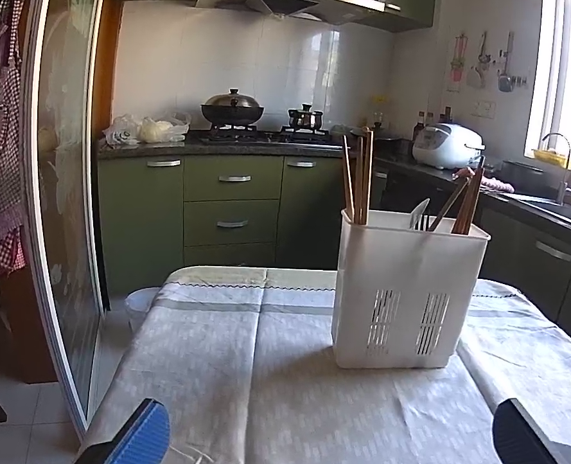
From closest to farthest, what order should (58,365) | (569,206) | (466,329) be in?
(466,329)
(58,365)
(569,206)

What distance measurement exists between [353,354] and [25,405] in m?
1.40

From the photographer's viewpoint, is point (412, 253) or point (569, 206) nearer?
point (412, 253)

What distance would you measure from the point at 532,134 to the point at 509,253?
878 millimetres

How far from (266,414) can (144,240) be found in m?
1.63

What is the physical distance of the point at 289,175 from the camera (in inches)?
75.99

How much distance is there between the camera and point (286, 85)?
2325 millimetres

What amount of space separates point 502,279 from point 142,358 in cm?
111.5

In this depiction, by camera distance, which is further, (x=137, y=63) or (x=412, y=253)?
(x=137, y=63)

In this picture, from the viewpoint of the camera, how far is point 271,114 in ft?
7.68

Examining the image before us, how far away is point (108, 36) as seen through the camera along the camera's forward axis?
70.64 inches

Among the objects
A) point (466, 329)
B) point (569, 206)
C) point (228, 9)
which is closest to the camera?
point (466, 329)

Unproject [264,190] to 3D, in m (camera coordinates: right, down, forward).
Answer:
(-0.104, -0.202, 1.917)

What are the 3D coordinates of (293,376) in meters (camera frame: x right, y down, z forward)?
(0.007, 0.146, 0.382)

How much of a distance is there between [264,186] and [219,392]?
1603 millimetres

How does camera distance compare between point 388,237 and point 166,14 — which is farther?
point 166,14

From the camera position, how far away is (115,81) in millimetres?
2013

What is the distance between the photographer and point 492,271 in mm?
1163

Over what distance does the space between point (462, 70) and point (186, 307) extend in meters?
2.10

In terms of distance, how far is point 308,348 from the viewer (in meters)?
0.43

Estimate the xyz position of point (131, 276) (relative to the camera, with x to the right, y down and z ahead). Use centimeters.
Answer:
(-76.0, 19.4, 184.3)

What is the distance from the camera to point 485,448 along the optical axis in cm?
28.0

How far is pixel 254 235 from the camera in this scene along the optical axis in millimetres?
1976
